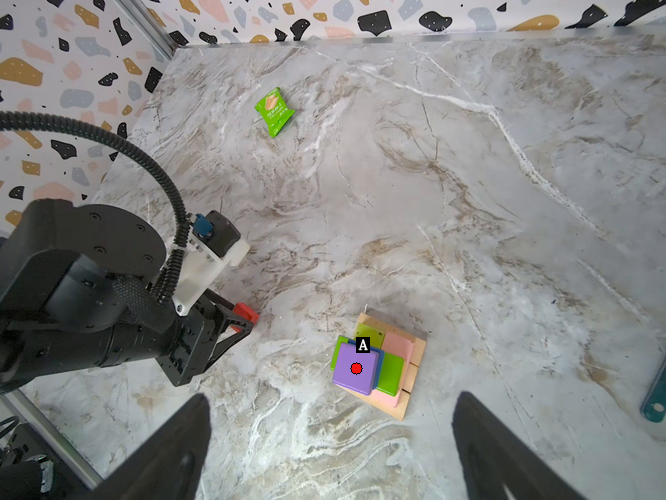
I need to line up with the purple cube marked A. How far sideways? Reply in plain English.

That's 20 mm right.

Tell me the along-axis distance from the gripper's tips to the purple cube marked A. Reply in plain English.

That'd be 90 mm.

